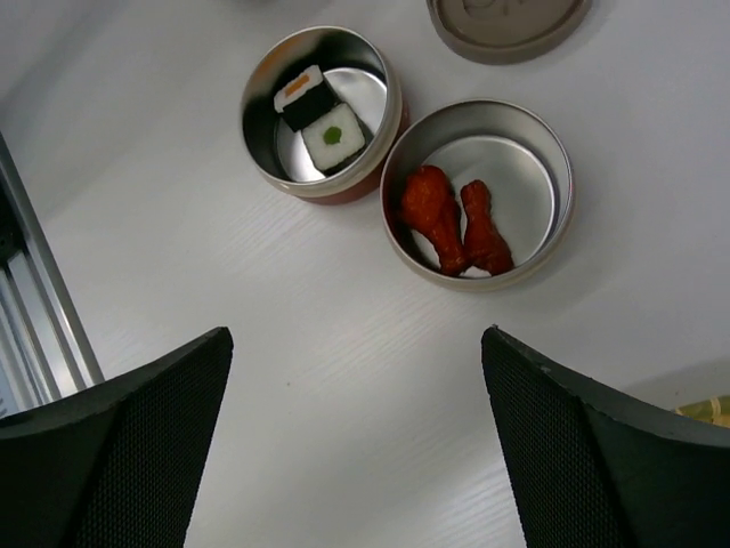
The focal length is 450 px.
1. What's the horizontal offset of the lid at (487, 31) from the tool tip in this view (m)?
That's 0.090 m to the right.
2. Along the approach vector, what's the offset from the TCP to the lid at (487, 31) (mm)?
I'd say 249 mm.
